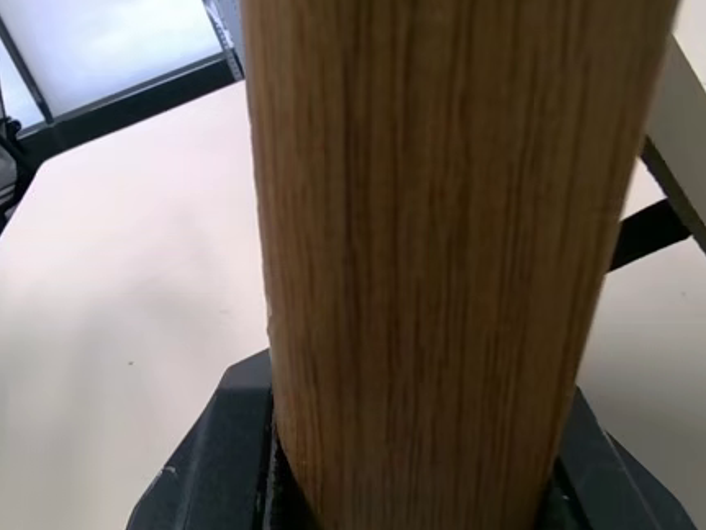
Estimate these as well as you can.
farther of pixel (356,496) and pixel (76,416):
pixel (76,416)
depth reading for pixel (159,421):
21.0 cm
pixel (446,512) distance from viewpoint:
6.4 cm
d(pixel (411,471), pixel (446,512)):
0.7 cm
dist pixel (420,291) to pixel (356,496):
2.3 cm
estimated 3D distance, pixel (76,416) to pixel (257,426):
18.9 cm
